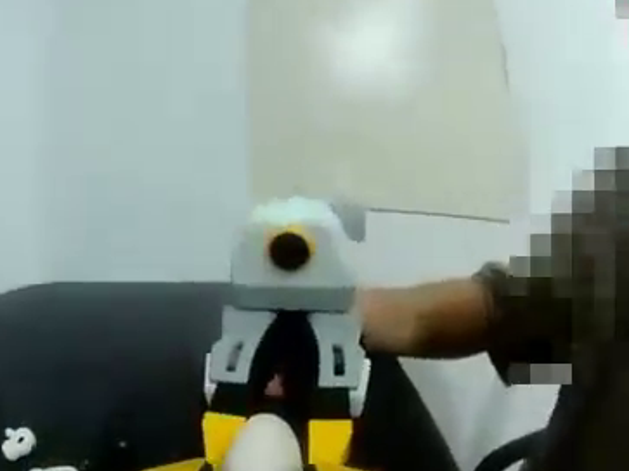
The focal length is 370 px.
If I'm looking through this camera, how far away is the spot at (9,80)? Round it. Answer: Around 54cm
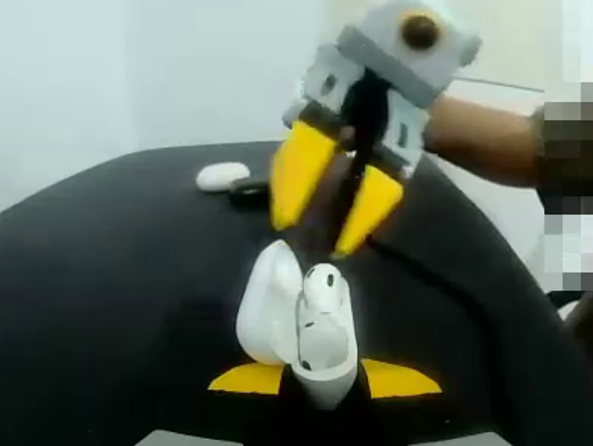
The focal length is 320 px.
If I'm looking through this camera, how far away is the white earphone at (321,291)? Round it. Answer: Around 11cm
